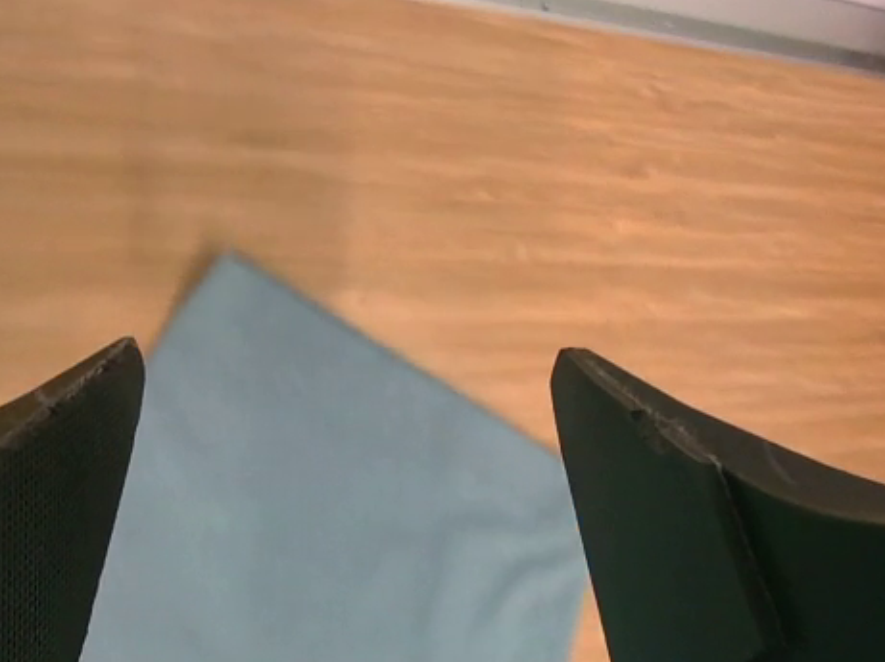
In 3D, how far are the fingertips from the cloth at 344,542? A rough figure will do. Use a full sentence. The separation between the fingertips and the cloth measures 13 centimetres.
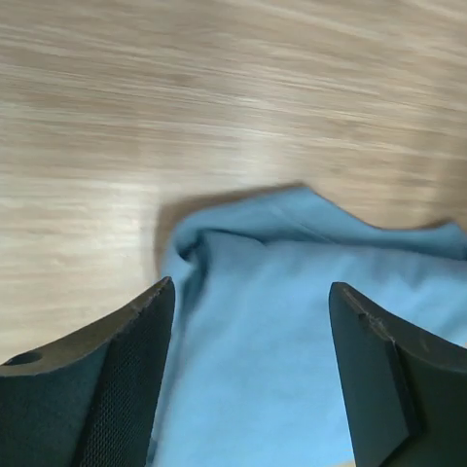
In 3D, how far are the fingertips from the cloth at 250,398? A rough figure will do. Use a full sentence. The separation between the fingertips and the cloth at 250,398 measures 15 centimetres.
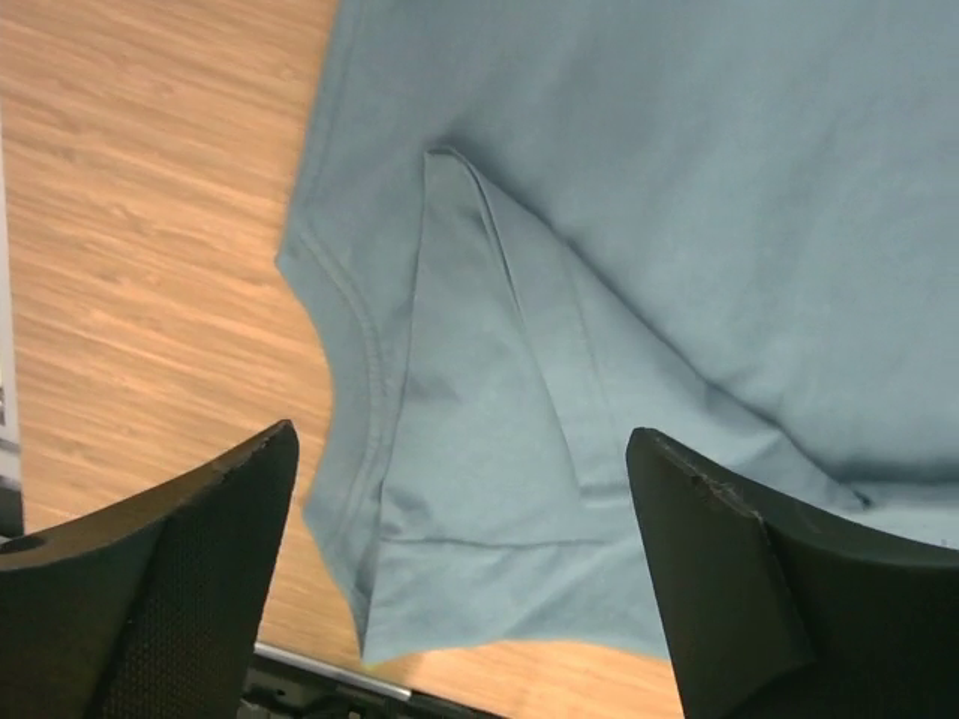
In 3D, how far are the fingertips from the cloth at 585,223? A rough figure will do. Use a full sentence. The separation between the fingertips and the cloth measures 13 centimetres.
